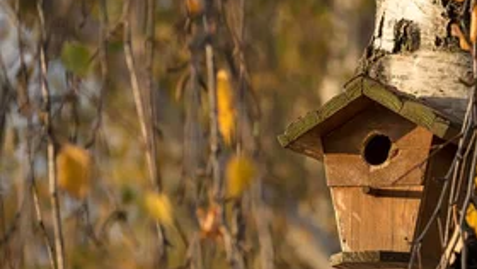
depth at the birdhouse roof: 2.60 meters
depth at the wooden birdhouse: 2.62 meters
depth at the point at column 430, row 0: 2.54 meters
